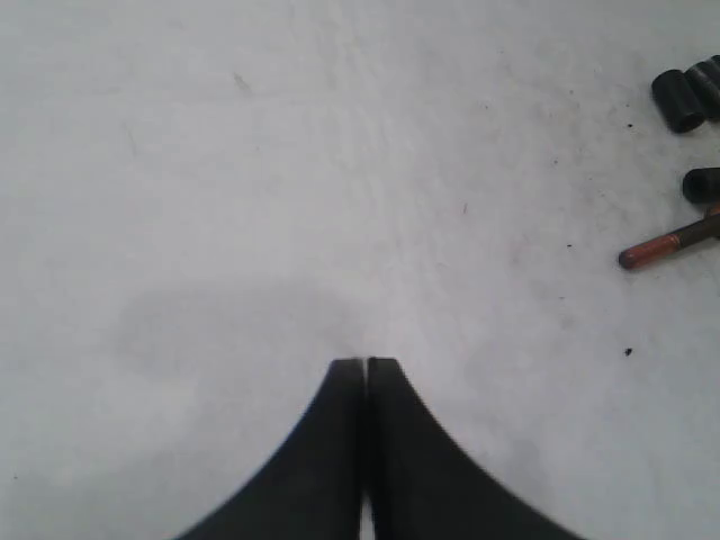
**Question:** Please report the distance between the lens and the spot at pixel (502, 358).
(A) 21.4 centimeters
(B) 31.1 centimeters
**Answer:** A

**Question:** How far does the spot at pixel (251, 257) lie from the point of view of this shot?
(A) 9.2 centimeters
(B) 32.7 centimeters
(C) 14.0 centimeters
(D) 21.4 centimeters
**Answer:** D

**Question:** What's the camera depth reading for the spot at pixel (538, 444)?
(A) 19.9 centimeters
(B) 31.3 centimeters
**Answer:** A

